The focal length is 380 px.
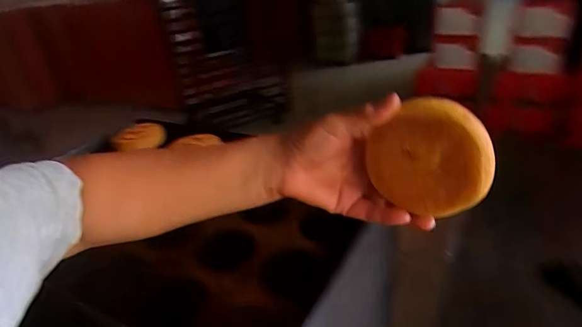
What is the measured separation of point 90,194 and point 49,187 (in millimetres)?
36

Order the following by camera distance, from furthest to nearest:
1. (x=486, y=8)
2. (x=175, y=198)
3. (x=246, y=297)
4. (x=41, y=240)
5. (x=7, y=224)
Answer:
1. (x=486, y=8)
2. (x=246, y=297)
3. (x=175, y=198)
4. (x=41, y=240)
5. (x=7, y=224)

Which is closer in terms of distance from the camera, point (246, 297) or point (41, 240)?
point (41, 240)

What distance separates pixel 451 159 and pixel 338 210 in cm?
11.2

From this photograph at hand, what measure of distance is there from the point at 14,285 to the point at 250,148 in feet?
0.68

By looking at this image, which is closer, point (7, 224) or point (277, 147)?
point (7, 224)

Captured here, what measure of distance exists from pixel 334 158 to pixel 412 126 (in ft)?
0.25

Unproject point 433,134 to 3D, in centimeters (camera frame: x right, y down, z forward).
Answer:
(11.0, -2.3, 29.5)

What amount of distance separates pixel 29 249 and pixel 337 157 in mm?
257

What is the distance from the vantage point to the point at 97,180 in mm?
348

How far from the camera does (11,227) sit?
0.891 ft

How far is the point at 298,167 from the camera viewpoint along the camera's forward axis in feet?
1.12

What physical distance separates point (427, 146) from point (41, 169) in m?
0.33

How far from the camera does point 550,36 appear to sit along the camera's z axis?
1.81 metres

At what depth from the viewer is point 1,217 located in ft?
0.87

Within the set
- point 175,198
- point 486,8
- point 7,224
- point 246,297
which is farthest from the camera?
point 486,8

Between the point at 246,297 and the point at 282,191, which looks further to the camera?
the point at 246,297

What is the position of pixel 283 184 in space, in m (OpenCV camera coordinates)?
(-0.007, 0.019, 0.347)

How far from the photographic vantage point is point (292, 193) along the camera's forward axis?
0.35 metres

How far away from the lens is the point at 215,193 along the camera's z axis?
35.5 cm

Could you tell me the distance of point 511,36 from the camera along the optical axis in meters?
1.90

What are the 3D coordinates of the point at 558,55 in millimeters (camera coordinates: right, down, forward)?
(1240, -501, 1768)

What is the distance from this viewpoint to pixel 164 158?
0.34m
